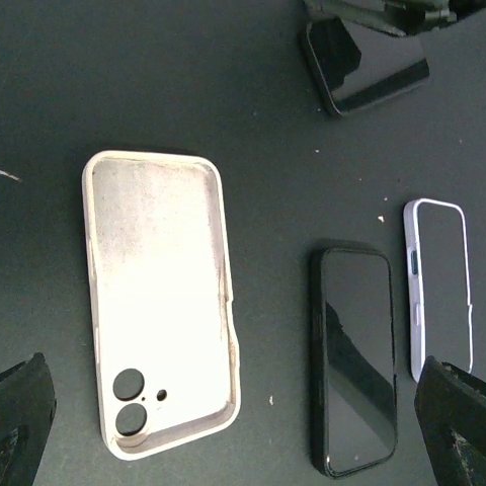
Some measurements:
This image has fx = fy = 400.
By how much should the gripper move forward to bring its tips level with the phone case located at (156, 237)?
Roughly 4.8 inches ahead of the tips.
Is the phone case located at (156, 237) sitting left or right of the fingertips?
Should be left.
